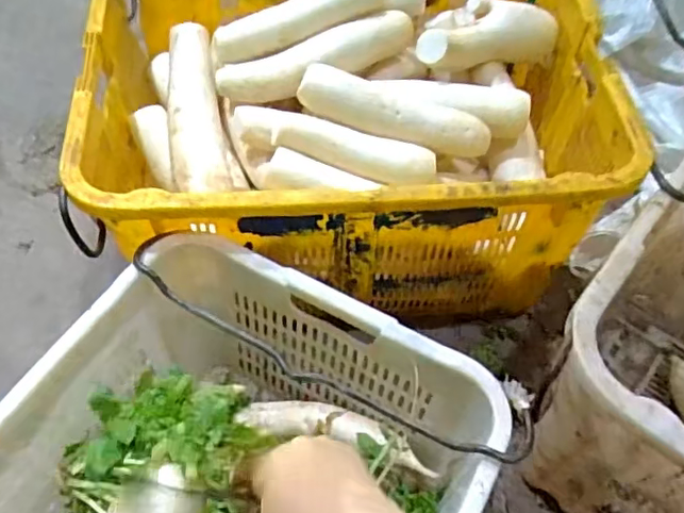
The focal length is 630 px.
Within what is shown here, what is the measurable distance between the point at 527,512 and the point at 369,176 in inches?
18.91

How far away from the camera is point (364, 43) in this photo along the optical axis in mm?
856

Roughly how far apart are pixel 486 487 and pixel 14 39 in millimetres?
1294

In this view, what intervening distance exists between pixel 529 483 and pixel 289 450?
0.540 m

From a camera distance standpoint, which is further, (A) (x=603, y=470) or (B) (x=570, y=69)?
(B) (x=570, y=69)

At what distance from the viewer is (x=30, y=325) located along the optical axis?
3.107 ft

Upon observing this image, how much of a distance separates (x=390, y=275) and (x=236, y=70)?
1.120 ft

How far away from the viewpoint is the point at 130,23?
0.926m

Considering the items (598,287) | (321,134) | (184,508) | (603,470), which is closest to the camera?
(184,508)

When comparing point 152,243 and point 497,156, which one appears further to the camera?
point 497,156

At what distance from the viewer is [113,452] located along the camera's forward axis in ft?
1.157

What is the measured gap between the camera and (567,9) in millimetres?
884

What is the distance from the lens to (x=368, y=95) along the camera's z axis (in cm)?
77.1

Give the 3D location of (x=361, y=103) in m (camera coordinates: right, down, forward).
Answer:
(0.023, -0.186, 0.772)

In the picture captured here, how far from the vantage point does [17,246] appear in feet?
3.313

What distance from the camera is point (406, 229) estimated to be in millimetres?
740

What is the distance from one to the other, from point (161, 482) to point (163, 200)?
354 millimetres

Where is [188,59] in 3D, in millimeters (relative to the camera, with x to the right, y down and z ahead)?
(-212, -273, 865)

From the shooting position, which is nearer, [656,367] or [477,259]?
[477,259]

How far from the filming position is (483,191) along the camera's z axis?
2.243 feet

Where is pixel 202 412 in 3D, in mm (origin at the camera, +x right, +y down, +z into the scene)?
(-85, 95, 380)

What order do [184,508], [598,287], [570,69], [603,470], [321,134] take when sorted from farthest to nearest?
1. [570,69]
2. [321,134]
3. [603,470]
4. [598,287]
5. [184,508]

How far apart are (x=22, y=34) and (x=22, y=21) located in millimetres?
42
